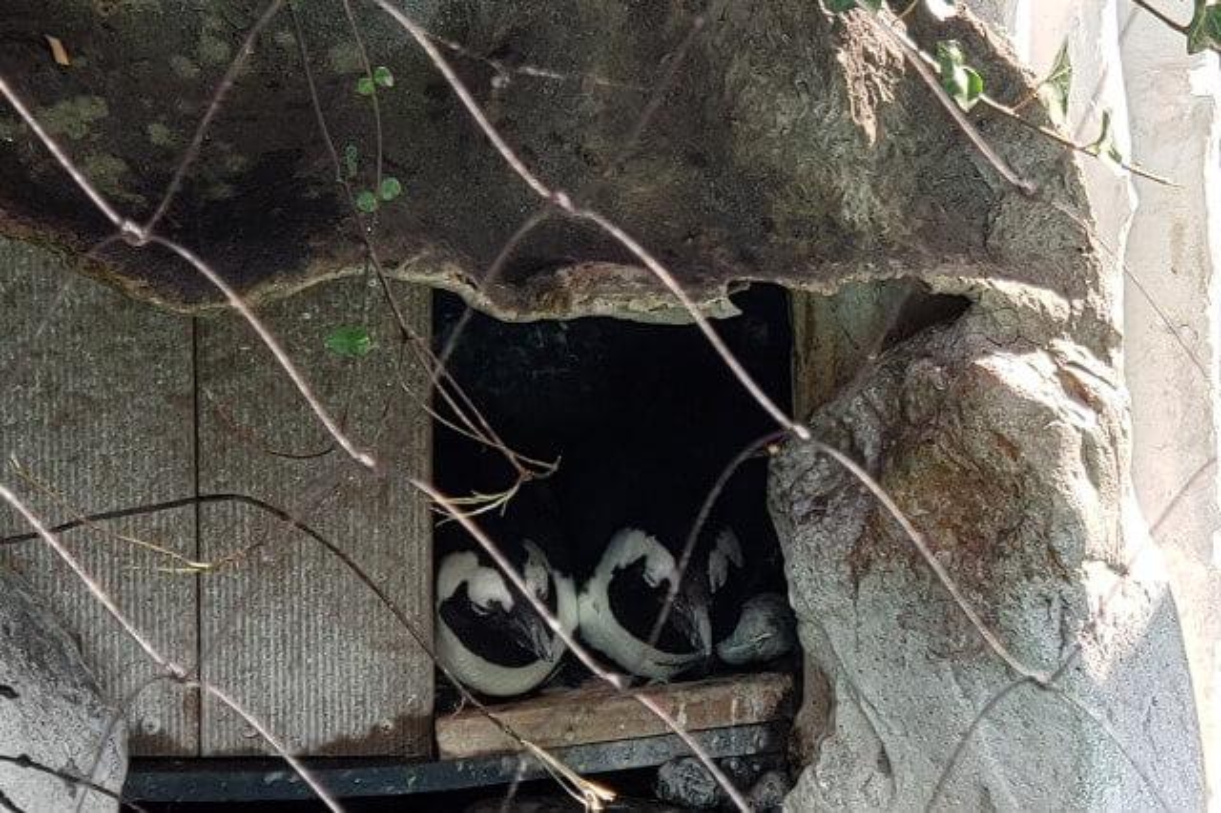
Quick check: width of the wooden plank seen at column 289, row 577 in metres? Format: JSON
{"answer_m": 0.21}
